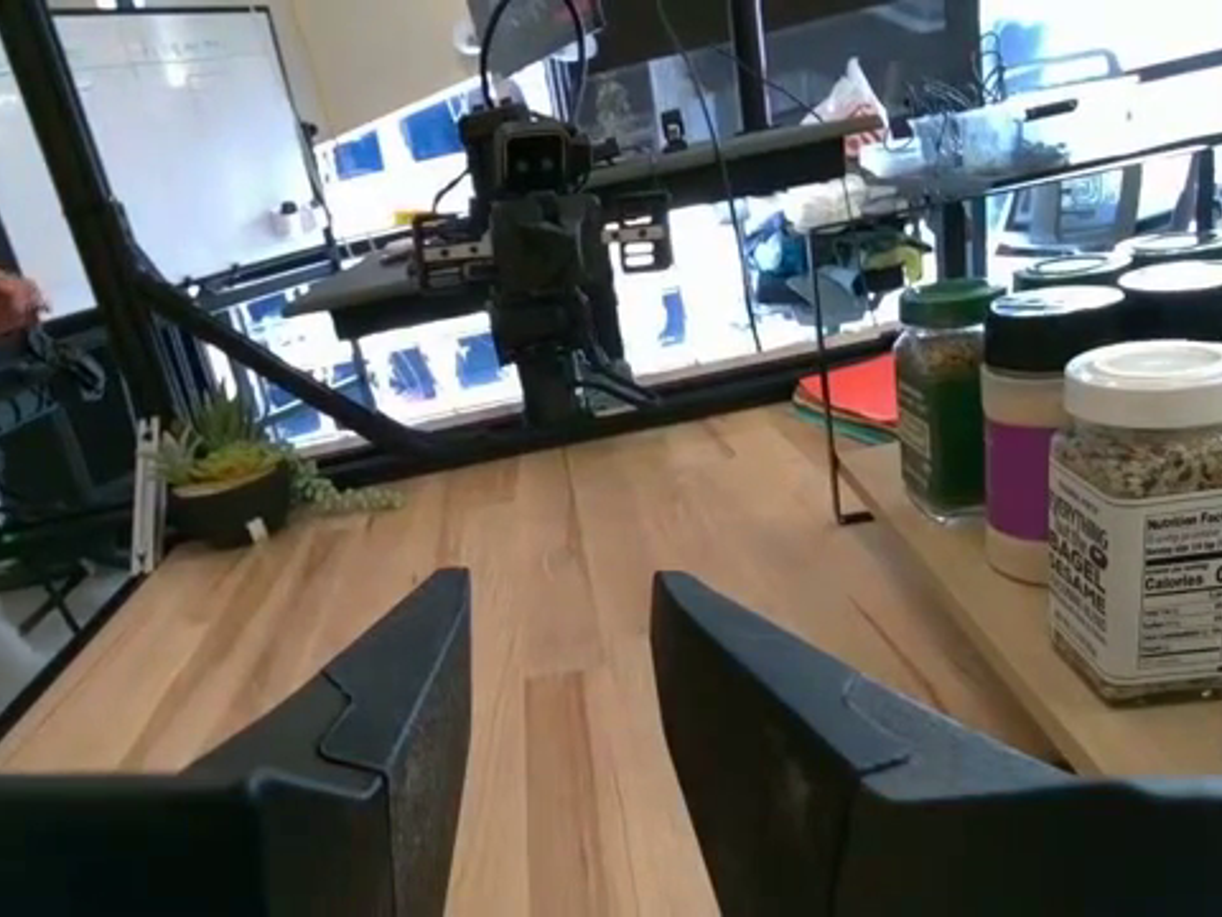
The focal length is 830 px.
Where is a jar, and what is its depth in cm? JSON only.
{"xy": [1162, 469], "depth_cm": 23.4}
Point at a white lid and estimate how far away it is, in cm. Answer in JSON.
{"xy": [1149, 383], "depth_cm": 23.0}
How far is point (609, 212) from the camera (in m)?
0.60
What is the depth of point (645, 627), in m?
0.45
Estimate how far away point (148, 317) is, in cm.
74.2
